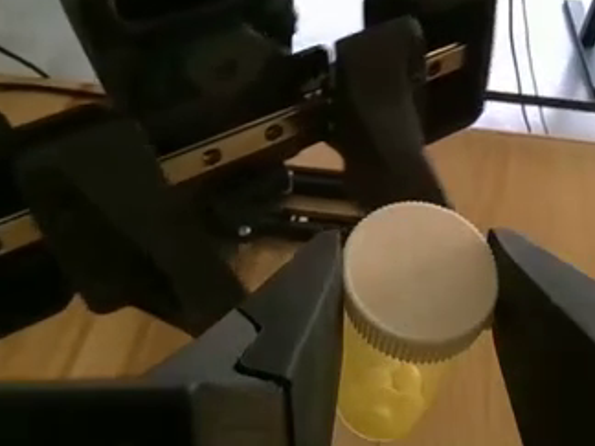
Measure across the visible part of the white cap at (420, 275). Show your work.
Real size ≈ 2.6 cm
Edges: (420, 202), (420, 362)
Size in pixels = 362 − 202 = 160 px
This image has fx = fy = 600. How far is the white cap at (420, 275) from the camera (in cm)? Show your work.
Depth = focal length × real size / size in pixels = 600 × 2.6 / 160 = 9.8 cm
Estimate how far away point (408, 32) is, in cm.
16.4
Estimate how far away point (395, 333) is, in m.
0.089
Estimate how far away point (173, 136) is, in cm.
14.8
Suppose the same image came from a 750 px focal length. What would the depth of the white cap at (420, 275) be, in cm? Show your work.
Depth = focal length × real size / size in pixels = 750 × 2.6 / 160 = 12.2 cm
